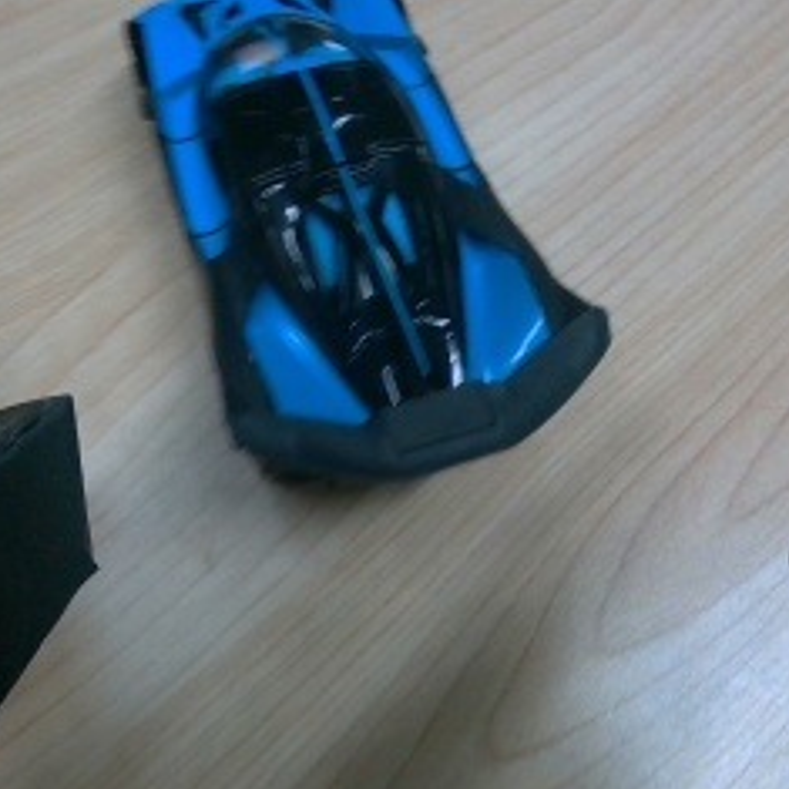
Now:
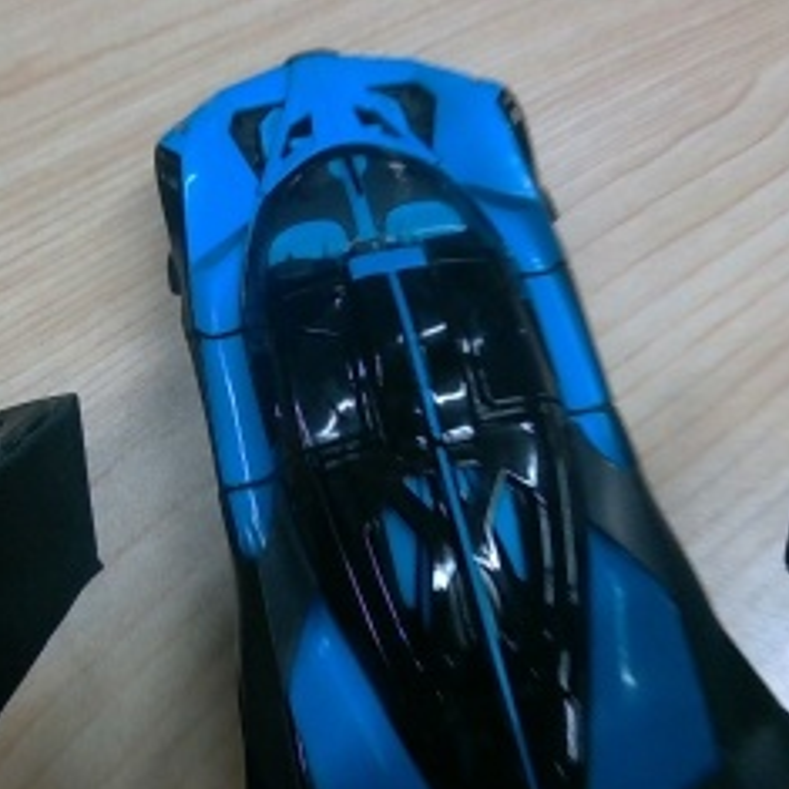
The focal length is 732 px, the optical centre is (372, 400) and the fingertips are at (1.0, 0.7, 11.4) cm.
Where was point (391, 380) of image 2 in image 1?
[306, 134]
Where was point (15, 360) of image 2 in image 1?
[24, 203]
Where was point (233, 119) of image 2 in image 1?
[181, 8]
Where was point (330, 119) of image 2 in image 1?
[254, 2]
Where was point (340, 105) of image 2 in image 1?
out of view
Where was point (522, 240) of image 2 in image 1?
[402, 67]
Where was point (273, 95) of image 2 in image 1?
out of view
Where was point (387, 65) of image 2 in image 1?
out of view
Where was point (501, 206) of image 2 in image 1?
[386, 47]
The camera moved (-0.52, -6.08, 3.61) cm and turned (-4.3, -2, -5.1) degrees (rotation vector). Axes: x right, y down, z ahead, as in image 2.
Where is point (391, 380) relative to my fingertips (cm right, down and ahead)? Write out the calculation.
In image 1: (306, 134)
Lens distortion: small
With the camera's turn undone = (306, 134) rotated by (4.3, 2, 5.1) degrees = (357, 67)
Parallax in y = 67 − 380 = -313 px
Pixels from centre = 67 − 400 = -333 px
Depth = (focal length × move down − pixels from centre × move ahead) ÷ parallax = (732 × (-6.08) − (-333) × 3.61) ÷ (-313) = (-4450.56 − (-1202.13)) ÷ (-313) = -3248.43 ÷ (-313) = 10.4 cm
Right of the camera = (x − centre x) × depth ÷ focal length = (391 − 372) × 10.4 ÷ 732 = 0.3 cm
Down from the camera = (y − centre y) × depth ÷ focal length = (380 − 400) × 10.4 ÷ 732 = -0.3 cm
From the fingertips = (right, down, depth) − fingertips = (0.3, -0.3, 10.4) − (1.0, 0.7, 11.4) = (-0.7, -1.0, -1.0) cm
Would the fingertips close on that exact spot? maybe
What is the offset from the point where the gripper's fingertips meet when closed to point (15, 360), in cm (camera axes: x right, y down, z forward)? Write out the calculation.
In image 1: (24, 203)
Lens distortion: small
With the camera's turn undone = (24, 203) rotated by (4.3, 2, 5.1) degrees = (68, 117)
Parallax in y = 117 − 360 = -243 px
Pixels from centre = 117 − 400 = -283 px
Depth = (focal length × move down − pixels from centre × move ahead) ÷ parallax = (732 × (-6.08) − (-283) × 3.61) ÷ (-243) = (-4450.56 − (-1021.63)) ÷ (-243) = -3428.93 ÷ (-243) = 14.1 cm
Right of the camera = (x − centre x) × depth ÷ focal length = (15 − 372) × 14.1 ÷ 732 = -6.9 cm
Down from the camera = (y − centre y) × depth ÷ focal length = (360 − 400) × 14.1 ÷ 732 = -0.8 cm
From the fingertips = (right, down, depth) − fingertips = (-6.9, -0.8, 14.1) − (1.0, 0.7, 11.4) = (-7.9, -1.5, 2.7) cm
Would the fingertips close on that exact spot? no
